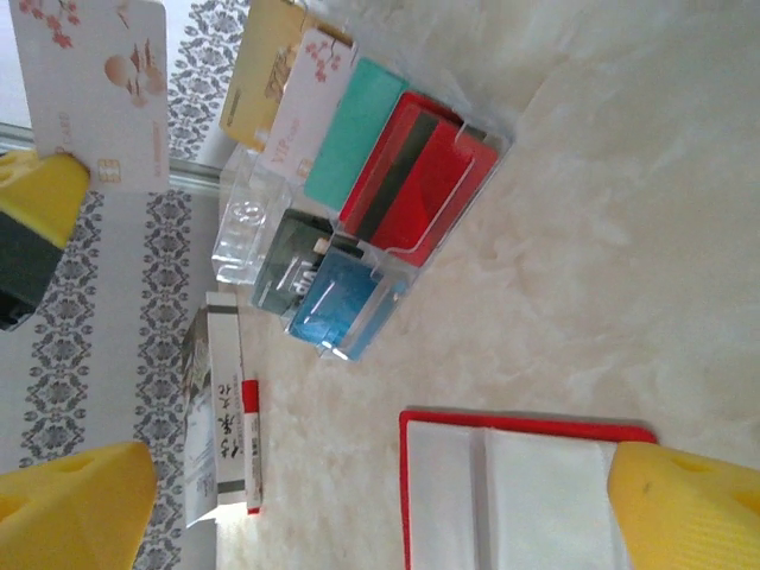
In the end effector's frame, what's the up/down move from the current aim to the card holder at <523, 499>? (in meters)
0.104 meters down.
What vertical offset, in the gripper frame, lies between the white credit card at <93, 83> and the gripper's approach axis? (in meters)
0.066 meters up.
I need to line up with the white credit card at <93, 83>. How far sideways? (in meters)
0.126 meters left.
Going 0.055 meters along the direction the fingers point: short of the card holder at <523, 499> still?
Yes.
I need to line up with the card holder at <523, 499>. How far sideways? (in meters)
0.064 meters right.
How much reach is still needed along the approach axis to get level with the white credit card at <93, 83>? (in meters)
0.153 meters.
